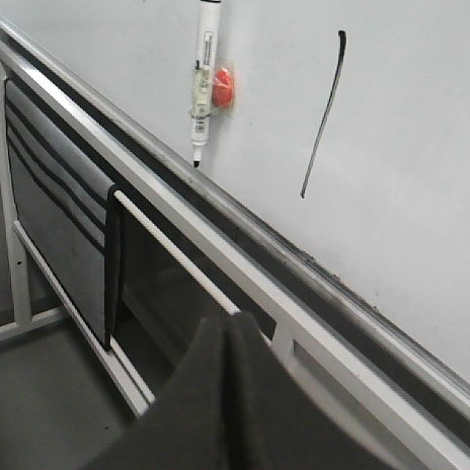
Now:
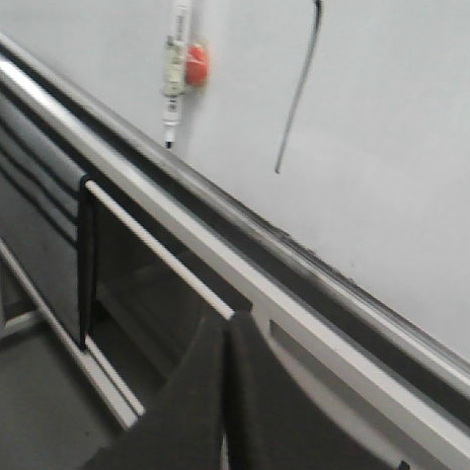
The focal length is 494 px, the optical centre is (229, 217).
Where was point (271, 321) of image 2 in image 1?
[294, 341]
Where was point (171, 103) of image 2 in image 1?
[199, 125]
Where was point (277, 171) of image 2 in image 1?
[302, 196]
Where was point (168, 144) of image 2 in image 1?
[196, 163]
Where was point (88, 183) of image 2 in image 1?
[116, 193]
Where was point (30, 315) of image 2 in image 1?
[56, 311]
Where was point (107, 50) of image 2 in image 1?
[137, 67]
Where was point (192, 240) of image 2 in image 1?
[217, 256]
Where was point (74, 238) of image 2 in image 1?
[101, 244]
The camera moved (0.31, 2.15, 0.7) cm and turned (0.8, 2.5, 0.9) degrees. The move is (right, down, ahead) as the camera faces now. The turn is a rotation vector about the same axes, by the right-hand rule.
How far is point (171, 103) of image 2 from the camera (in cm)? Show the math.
In image 1: (199, 125)
Lens distortion: small
Corrected for the turn = (199, 125) rotated by (-0.8, -2.5, -0.9) degrees = (176, 132)
Disparity in y = 132 - 103 = 29 px
Pixels from centre = 132 - 217 = -85 px
Depth = (focal length * move down - pixels from centre * move ahead) / disparity = (494 * 2.15 - (-85) * 0.7) / 29 = (1062.1 - (-59.5)) / 29 = 1121.6 / 29 = 38.7 cm
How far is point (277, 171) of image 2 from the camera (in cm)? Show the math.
In image 1: (302, 196)
Lens distortion: small
Corrected for the turn = (302, 196) rotated by (-0.8, -2.5, -0.9) degrees = (280, 202)
Disparity in y = 202 - 171 = 31 px
Pixels from centre = 202 - 217 = -15 px
Depth = (focal length * move down - pixels from centre * move ahead) / disparity = (494 * 2.15 - (-15) * 0.7) / 31 = (1062.1 - (-10.5)) / 31 = 1072.6 / 31 = 34.6 cm
